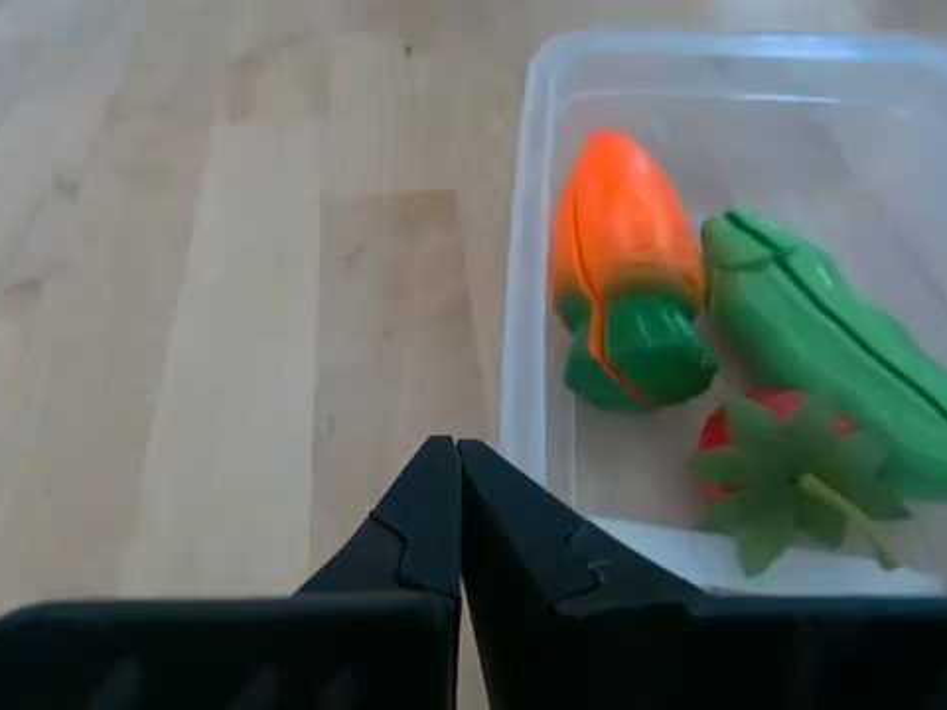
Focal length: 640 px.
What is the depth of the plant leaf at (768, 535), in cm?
14.5
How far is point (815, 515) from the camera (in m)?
0.14
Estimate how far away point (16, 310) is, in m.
0.21
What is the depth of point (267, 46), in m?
0.29
